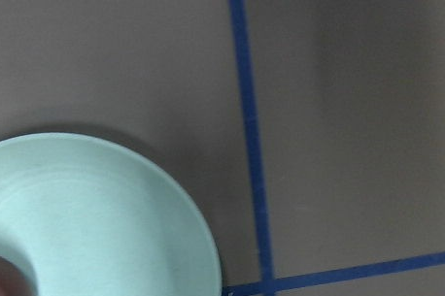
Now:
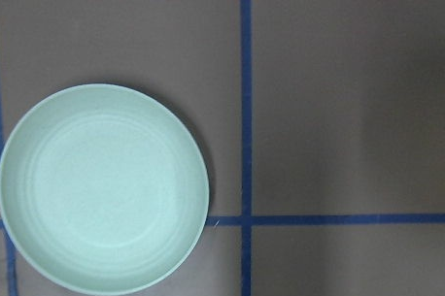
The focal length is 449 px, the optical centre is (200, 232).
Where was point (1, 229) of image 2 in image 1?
out of view
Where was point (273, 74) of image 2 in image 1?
[284, 84]
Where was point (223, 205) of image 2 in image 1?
[234, 271]
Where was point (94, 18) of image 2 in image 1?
[13, 33]
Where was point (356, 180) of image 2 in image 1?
[406, 213]
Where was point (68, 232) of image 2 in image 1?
out of view
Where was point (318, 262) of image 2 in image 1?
out of view
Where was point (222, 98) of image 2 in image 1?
[216, 127]
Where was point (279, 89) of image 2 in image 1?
[294, 105]
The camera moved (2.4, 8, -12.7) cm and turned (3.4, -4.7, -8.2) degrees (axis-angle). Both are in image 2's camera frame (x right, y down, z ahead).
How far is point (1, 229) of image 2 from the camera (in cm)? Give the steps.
Same point in image 1: out of view, so can't triangulate
Depth by eye ≈ 46.0 cm
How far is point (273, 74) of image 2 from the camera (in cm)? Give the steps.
Same point in image 1: (284, 84)
Lens distortion: small
With the camera's turn undone = (284, 84) rotated by (-3.4, 4.7, 8.2) degrees = (340, 126)
Parallax in x = 340 - 273 = 67 px
Pixels from centre = 340 - 200 = 140 px
Depth = (focal length · move right - pixels from centre · move ahead) / parallax = (449 · 2.4 - 140 · (-12.7)) / 67 = (1077.6 - (-1778)) / 67 = 2855.6 / 67 = 42.6 cm
